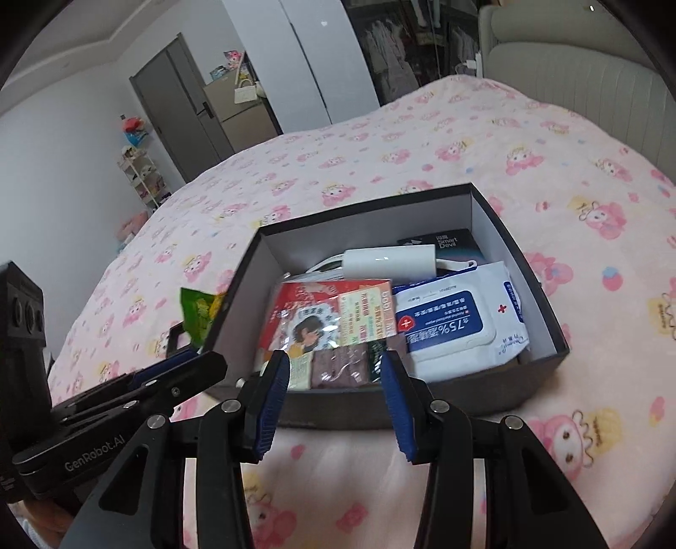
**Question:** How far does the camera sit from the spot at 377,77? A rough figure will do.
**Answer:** 139 cm

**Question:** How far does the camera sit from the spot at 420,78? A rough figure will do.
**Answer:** 134 cm

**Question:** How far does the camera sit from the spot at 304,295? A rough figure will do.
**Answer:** 30 cm

